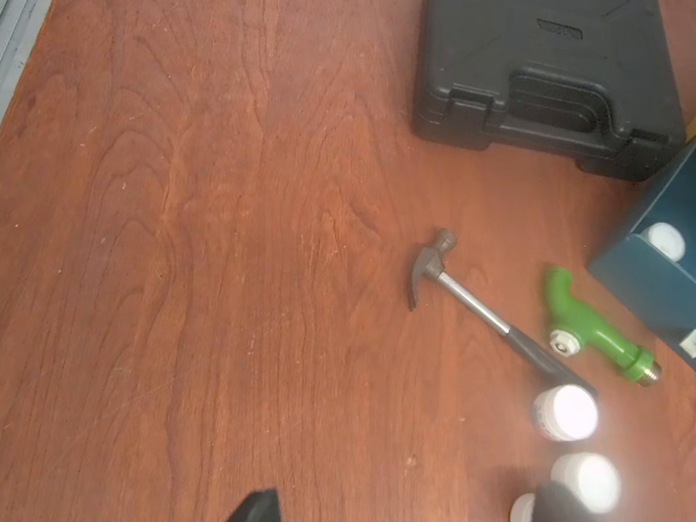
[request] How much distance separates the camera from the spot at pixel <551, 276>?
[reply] 13.6 inches
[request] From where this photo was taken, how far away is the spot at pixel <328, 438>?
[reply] 12.2 inches
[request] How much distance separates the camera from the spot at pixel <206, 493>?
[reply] 11.7 inches
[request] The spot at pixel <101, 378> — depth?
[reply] 12.6 inches
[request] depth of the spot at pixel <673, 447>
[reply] 12.3 inches
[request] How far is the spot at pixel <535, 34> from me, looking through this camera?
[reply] 14.2 inches
